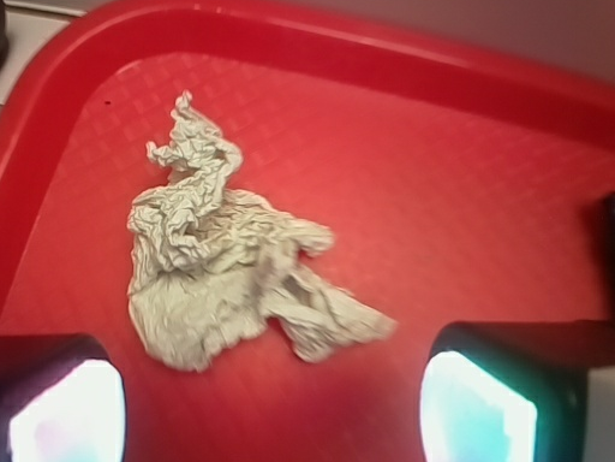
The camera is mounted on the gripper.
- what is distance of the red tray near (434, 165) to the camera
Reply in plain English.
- That's 149 mm.
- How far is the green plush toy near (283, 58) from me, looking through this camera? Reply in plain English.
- I'd need a view that shows the green plush toy, and this one doesn't.
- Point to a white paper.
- (220, 255)
